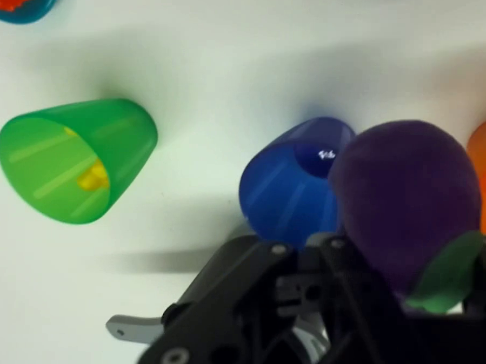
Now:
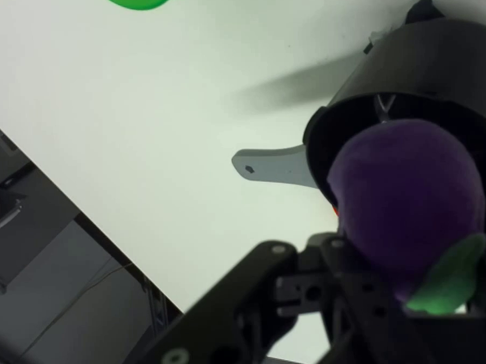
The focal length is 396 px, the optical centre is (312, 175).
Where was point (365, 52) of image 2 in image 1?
[225, 247]
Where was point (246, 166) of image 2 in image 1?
[118, 330]
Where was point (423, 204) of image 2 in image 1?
moved
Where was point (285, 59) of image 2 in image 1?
[162, 235]
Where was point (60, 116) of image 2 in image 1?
out of view
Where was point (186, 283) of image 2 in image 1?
out of view
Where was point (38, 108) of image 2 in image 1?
out of view
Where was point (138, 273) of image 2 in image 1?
out of view
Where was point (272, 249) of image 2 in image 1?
on the gripper
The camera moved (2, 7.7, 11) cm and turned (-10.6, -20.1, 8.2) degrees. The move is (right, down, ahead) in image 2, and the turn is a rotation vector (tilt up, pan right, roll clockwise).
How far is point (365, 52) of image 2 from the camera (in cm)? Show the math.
Same point in image 1: (225, 247)
Lens distortion: small
Without the rotation = (225, 247) rotated by (10.6, 20.1, -8.2) degrees = (371, 174)
Parallax in y = 174 - 52 = 122 px
Pixels from centre = 174 - 175 = -1 px
Depth = (focal length · move down - pixels from centre · move ahead) / parallax = (396 · 7.7 - (-1) · 11) / 122 = (3049.2 - (-11)) / 122 = 3060.2 / 122 = 25.1 cm
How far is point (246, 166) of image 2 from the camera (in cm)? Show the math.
Same point in image 1: (118, 330)
Lens distortion: small
Without the rotation = (118, 330) rotated by (10.6, 20.1, -8.2) degrees = (291, 253)
Parallax in y = 253 - 166 = 87 px
Pixels from centre = 253 - 175 = 78 px
Depth = (focal length · move down - pixels from centre · move ahead) / parallax = (396 · 7.7 - 78 · 11) / 87 = (3049.2 - 858) / 87 = 2191.2 / 87 = 25.2 cm
